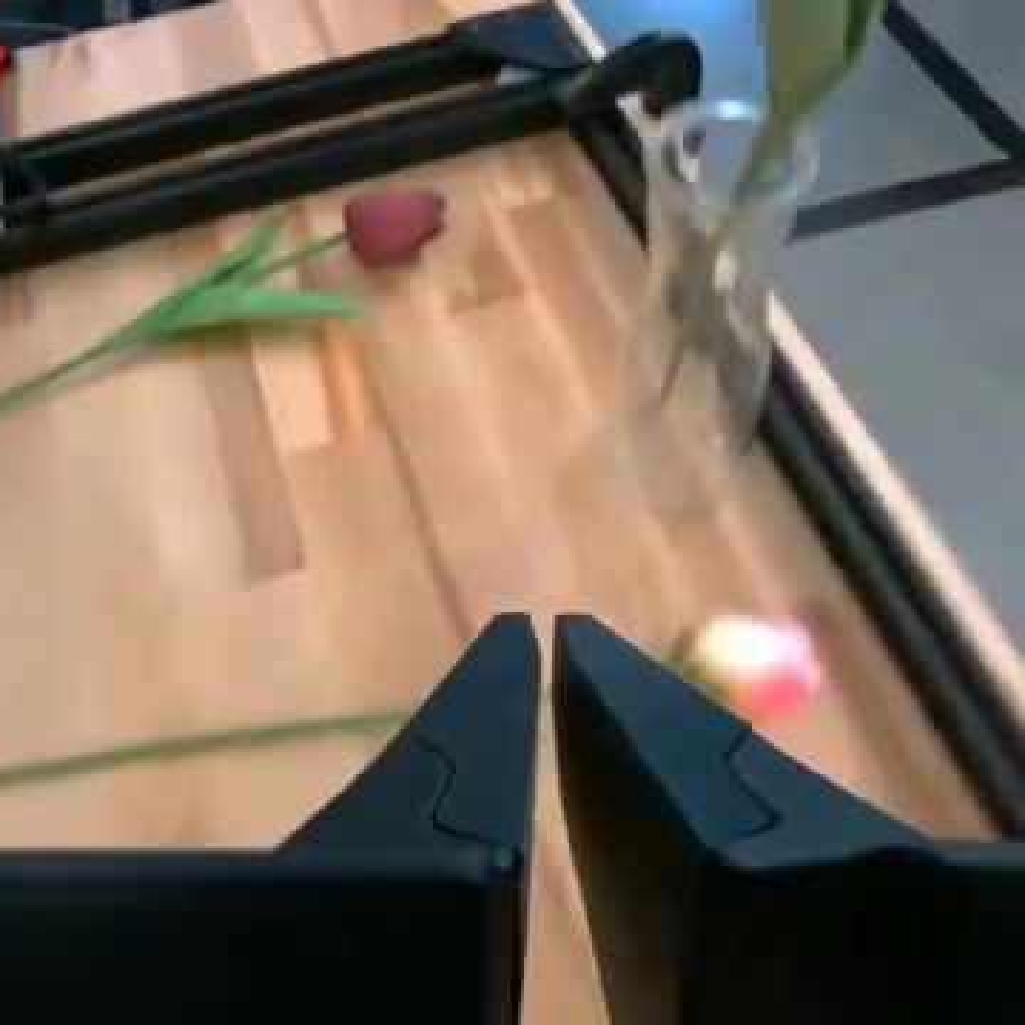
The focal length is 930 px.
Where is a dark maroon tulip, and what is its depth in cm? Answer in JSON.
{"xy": [400, 214], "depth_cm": 42.9}
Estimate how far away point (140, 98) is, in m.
0.505
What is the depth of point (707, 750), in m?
0.072
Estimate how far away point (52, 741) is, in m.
0.329
